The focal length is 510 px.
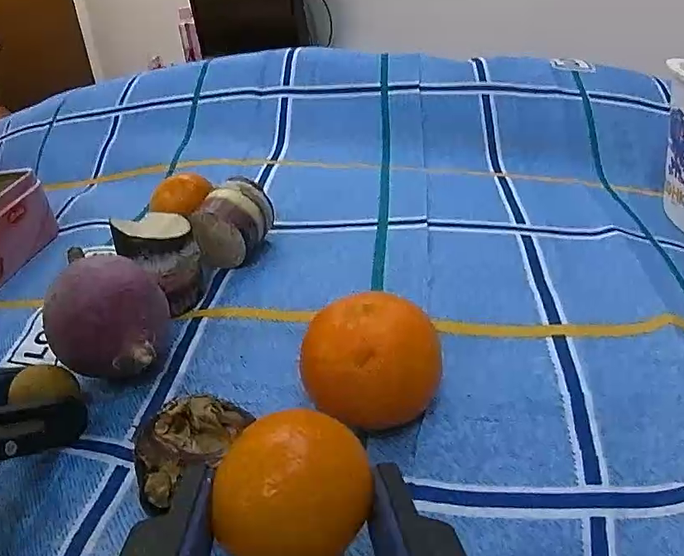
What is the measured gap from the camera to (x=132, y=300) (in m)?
0.174

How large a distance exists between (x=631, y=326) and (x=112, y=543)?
21.0cm

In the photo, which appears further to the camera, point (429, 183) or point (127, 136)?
point (127, 136)

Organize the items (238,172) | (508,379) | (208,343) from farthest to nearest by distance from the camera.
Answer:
(238,172)
(208,343)
(508,379)

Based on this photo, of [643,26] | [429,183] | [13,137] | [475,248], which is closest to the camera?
[475,248]

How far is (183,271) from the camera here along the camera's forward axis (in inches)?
8.64

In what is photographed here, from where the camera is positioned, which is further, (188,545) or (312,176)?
(312,176)

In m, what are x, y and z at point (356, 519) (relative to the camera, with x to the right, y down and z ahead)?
(0.004, 0.051, 0.100)

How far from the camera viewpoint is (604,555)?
115 millimetres

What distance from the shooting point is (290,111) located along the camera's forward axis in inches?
14.87

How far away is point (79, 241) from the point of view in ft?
0.951

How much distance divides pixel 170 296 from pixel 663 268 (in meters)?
0.238

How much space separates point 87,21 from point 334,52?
431.1 cm

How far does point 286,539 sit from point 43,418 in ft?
0.359

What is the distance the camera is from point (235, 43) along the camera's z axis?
1.970 meters

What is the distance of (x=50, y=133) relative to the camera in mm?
414

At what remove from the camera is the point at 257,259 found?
25.5cm

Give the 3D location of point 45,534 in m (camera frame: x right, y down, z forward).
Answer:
(-0.096, 0.081, 0.129)

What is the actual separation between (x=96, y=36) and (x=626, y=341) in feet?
14.579

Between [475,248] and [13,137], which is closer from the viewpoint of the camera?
[475,248]

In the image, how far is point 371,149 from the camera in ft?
1.166

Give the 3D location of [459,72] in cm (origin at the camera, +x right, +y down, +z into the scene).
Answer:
(9.1, -15.8, 36.0)

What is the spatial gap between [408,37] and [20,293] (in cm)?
152.4
